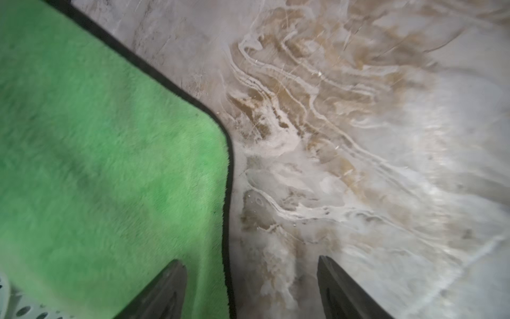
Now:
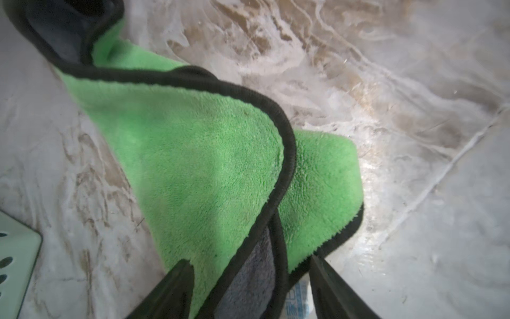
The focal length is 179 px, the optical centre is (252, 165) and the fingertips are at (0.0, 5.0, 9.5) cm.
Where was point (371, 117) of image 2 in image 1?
[363, 204]
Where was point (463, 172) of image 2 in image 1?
[479, 281]
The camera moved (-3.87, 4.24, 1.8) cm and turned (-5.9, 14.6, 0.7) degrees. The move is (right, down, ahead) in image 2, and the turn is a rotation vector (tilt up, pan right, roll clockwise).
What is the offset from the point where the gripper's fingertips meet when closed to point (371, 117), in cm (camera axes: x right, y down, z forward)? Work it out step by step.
In image 1: (363, 204)
Lens distortion: small, but non-square pixels can throw off triangulation
Estimated depth ~ 12.4 cm
Right of the camera ~ 8.3 cm
Down from the camera ~ -3.1 cm
Offset = (right, down, depth) - fingertips = (8.3, -3.1, 12.4) - (0.0, 5.0, 9.5) = (8.3, -8.1, 2.9) cm
Between the fingers? no
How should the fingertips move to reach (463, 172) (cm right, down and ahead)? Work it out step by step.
In image 1: (479, 281)
Lens distortion: small
Without the rotation = (479, 281) rotated by (5.9, -14.6, -0.7) degrees = (381, 233)
Disparity in x = 381 - 463 = -82 px
Pixels from centre = 381 - 252 = 129 px
Depth = (focal length * move right - pixels from centre * move ahead) / disparity = (179 * (-3.87) - 129 * 1.8) / (-82) = (-692.73 - 232.2) / (-82) = -924.93 / (-82) = 11.3 cm
Right of the camera = (x - centre x) * depth / focal length = (463 - 252) * 11.3 / 179 = 13.3 cm
Down from the camera = (y - centre y) * depth / focal length = (172 - 165) * 11.3 / 179 = 0.4 cm
Offset = (right, down, depth) - fingertips = (13.3, 0.4, 11.3) - (0.0, 5.0, 9.5) = (13.3, -4.6, 1.8) cm
Between the fingers? no
